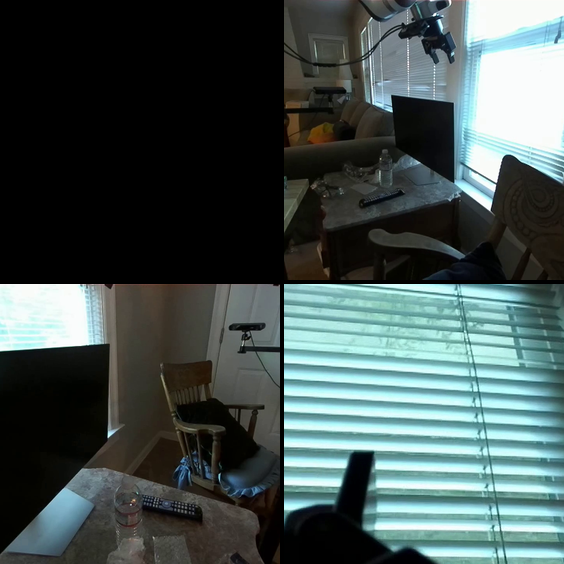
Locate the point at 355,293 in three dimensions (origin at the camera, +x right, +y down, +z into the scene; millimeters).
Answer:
(-76, -146, 592)

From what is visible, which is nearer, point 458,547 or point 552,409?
point 458,547

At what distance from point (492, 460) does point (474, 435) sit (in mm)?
31

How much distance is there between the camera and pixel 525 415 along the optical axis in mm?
538

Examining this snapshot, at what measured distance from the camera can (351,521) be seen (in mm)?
118

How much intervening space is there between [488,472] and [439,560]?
9.7 centimetres

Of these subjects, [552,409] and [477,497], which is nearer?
[477,497]

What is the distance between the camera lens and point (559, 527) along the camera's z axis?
1.564 ft

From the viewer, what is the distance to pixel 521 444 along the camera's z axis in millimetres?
517

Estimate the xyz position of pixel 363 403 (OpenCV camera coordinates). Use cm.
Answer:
(-5.7, -2.0, 50.6)

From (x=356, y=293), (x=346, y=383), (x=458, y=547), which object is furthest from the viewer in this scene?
(x=356, y=293)

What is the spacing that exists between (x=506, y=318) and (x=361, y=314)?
17.0cm

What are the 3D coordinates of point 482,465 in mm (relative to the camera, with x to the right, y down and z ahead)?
(54, 38, 494)

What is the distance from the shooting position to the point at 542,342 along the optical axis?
612 mm

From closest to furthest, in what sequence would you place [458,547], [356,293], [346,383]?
[458,547] → [346,383] → [356,293]

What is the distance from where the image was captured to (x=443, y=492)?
1.547 ft

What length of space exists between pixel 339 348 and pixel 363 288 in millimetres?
98

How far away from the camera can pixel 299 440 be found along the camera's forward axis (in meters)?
0.47

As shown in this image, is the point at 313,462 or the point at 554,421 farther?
the point at 554,421

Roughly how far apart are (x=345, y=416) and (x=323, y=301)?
6.01 inches

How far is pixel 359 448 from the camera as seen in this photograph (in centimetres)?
47.6

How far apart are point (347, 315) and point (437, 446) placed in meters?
0.18

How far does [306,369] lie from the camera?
51.5 cm
